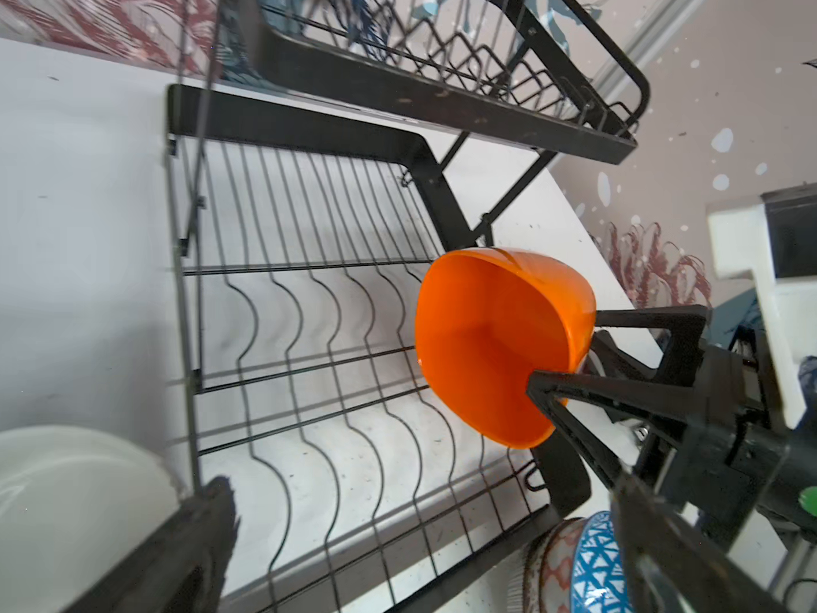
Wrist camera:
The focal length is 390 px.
Would the white bowl at x=7, y=519 be on the right or left hand side of a person facing the camera head-on?
(A) left (B) right
Answer: B
A vertical line starts at the photo's centre and slides sideways. To cross the red-patterned bowl at x=559, y=576 before reaching a side edge, which way should it slide, right or left?
(A) left (B) right
Answer: B
Is the claim 'the white bowl at x=7, y=519 is not on the right side of the photo' correct?
(A) no (B) yes
Answer: B
